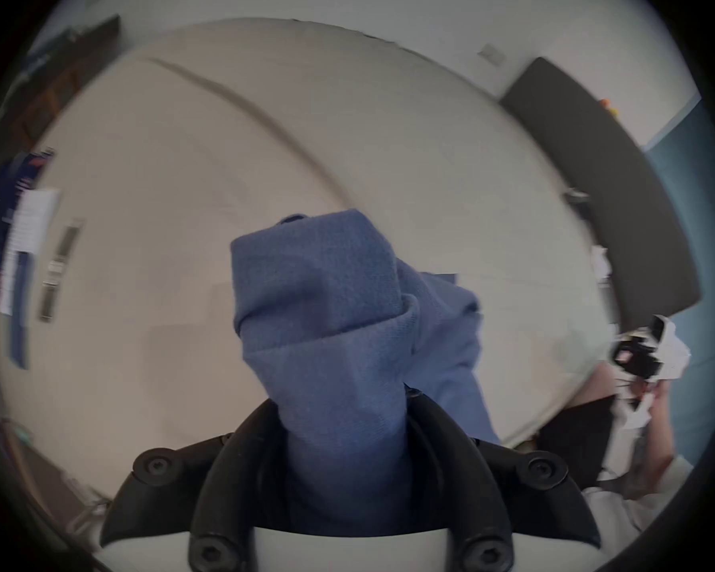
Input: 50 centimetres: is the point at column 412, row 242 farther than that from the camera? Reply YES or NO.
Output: NO
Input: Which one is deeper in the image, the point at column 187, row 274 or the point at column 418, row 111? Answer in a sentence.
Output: In terms of distance to the camera, between the point at column 418, row 111 and the point at column 187, row 274 the larger belongs to the point at column 418, row 111.
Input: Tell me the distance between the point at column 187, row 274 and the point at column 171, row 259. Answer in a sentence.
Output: From the point at column 187, row 274 to the point at column 171, row 259 it is 2.5 centimetres.
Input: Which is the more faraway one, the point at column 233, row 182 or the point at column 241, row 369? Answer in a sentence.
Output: In terms of distance to the camera, between the point at column 233, row 182 and the point at column 241, row 369 the larger belongs to the point at column 233, row 182.
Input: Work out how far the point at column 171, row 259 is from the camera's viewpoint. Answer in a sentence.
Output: The picture puts the point at column 171, row 259 at a depth of 16.4 centimetres.
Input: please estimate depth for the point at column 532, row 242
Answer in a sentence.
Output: From the viewpoint of this photo, the point at column 532, row 242 is 35.7 centimetres away.
